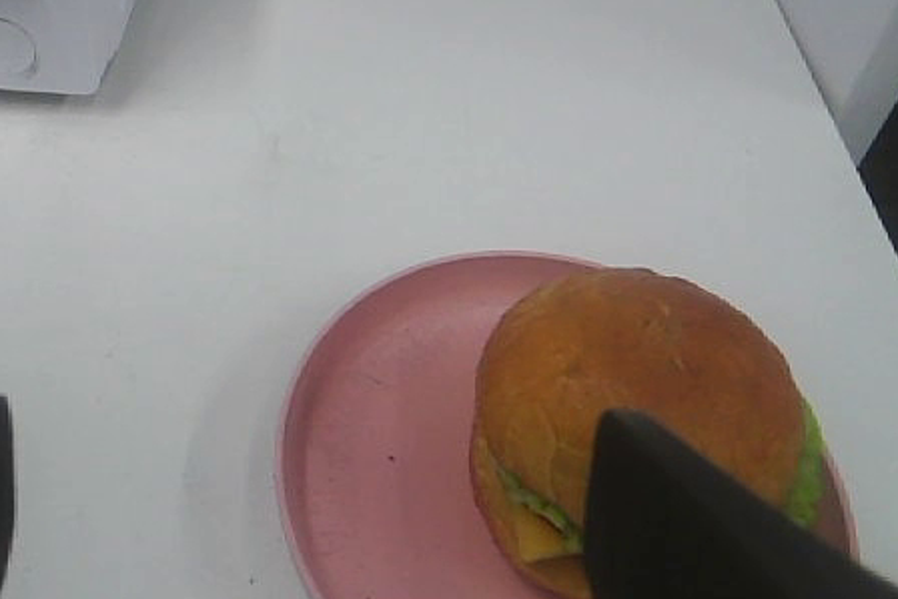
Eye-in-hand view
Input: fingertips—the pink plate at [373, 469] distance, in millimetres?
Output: 277 mm
